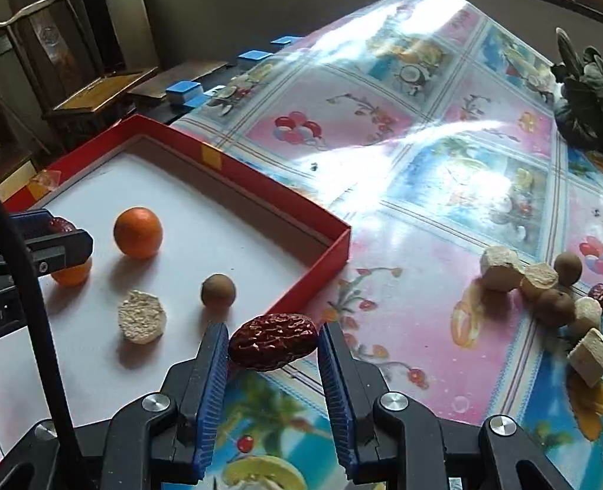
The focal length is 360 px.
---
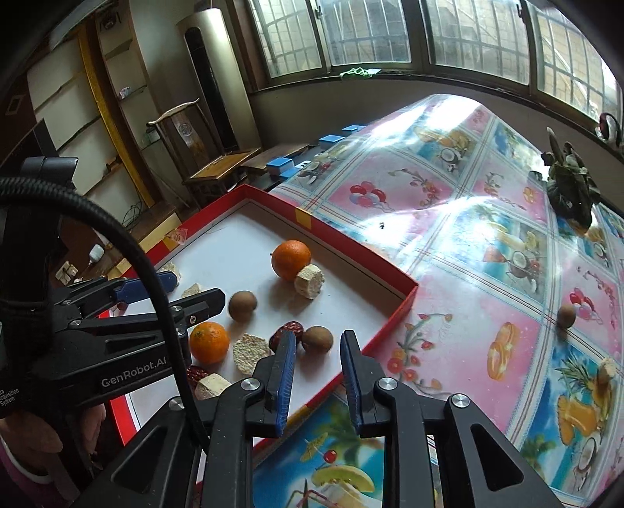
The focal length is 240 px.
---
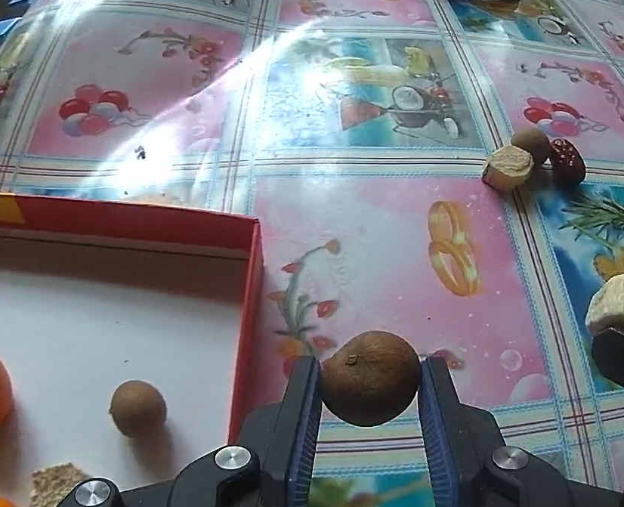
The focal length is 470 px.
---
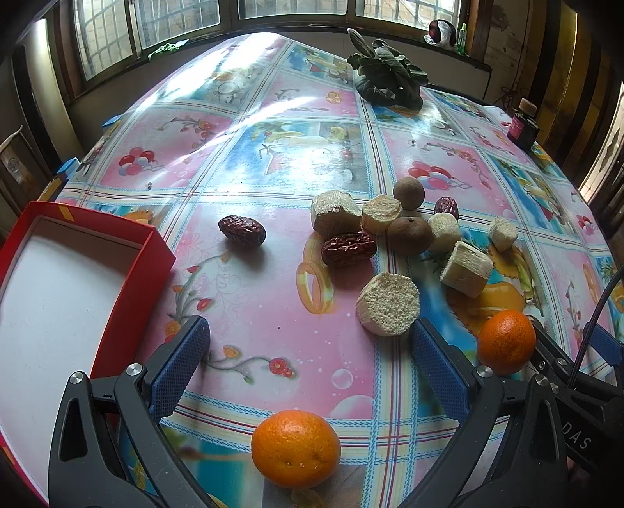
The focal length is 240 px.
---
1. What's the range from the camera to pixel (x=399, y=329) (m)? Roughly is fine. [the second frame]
0.18
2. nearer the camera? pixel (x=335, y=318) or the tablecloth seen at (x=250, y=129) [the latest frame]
pixel (x=335, y=318)
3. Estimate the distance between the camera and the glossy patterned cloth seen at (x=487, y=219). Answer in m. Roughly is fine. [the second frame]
0.23
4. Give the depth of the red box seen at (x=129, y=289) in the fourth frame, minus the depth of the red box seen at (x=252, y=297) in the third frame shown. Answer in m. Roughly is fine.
-0.09
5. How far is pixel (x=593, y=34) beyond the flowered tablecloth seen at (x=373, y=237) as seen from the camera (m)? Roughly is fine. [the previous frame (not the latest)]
0.13
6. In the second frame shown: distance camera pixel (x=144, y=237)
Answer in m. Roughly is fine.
1.31
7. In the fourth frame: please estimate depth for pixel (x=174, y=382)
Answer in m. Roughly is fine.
0.07
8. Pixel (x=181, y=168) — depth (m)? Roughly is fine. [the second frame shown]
1.31
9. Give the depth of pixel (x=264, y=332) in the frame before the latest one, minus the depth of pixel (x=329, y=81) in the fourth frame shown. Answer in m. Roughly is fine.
-0.13
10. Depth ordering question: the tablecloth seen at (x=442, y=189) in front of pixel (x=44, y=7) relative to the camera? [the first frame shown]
Yes.
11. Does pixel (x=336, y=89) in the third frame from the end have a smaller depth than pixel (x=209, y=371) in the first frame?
No.
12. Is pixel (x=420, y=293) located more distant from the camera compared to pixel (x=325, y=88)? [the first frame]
No.
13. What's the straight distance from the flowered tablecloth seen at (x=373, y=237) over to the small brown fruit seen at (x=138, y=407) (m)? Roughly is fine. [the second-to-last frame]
0.13
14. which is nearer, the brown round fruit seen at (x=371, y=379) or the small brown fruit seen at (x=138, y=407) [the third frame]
brown round fruit
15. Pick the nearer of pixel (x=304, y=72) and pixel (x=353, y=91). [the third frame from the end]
pixel (x=353, y=91)
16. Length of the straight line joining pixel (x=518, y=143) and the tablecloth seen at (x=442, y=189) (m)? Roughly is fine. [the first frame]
0.14
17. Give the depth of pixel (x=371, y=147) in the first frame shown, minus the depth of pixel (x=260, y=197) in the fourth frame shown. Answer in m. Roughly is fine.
0.16
